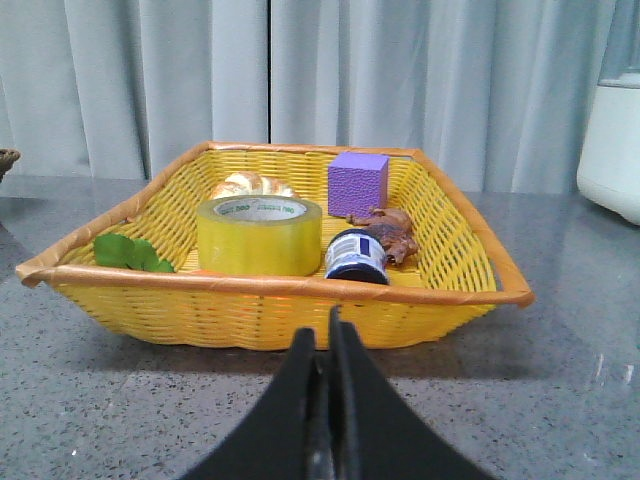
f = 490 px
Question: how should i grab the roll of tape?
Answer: come down from above and grip its rim, with one finger inside the ring and one outside.

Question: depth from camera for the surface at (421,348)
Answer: The depth of the surface at (421,348) is 13.0 in.

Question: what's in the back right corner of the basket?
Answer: a purple cube

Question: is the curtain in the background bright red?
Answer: no, it's a pale grey-white

